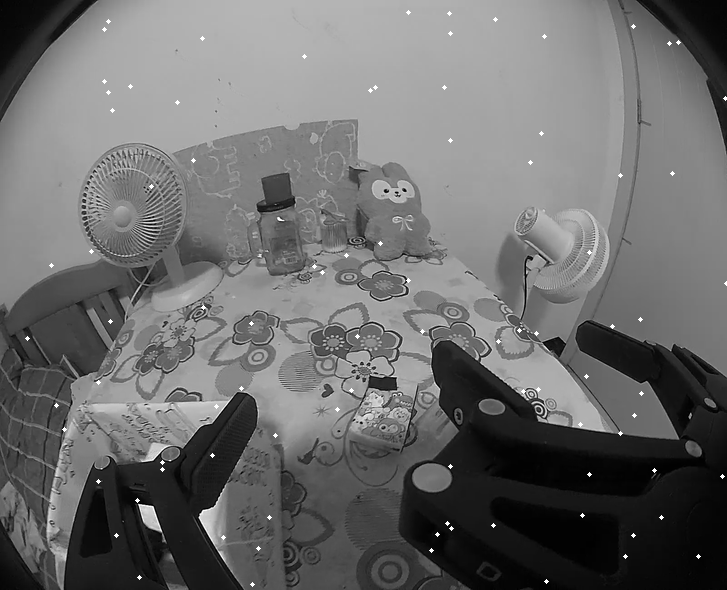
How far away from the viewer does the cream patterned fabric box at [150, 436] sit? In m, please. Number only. 0.174
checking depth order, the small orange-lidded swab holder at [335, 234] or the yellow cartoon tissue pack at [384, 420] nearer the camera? yellow cartoon tissue pack
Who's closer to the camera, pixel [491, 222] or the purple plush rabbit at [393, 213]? purple plush rabbit at [393, 213]
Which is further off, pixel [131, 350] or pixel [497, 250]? pixel [497, 250]
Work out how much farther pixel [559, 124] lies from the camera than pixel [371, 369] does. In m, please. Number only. 0.230
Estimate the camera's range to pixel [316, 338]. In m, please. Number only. 0.369
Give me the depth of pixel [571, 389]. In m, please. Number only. 0.272
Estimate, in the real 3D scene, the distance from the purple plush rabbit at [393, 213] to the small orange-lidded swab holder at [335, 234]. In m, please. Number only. 0.128
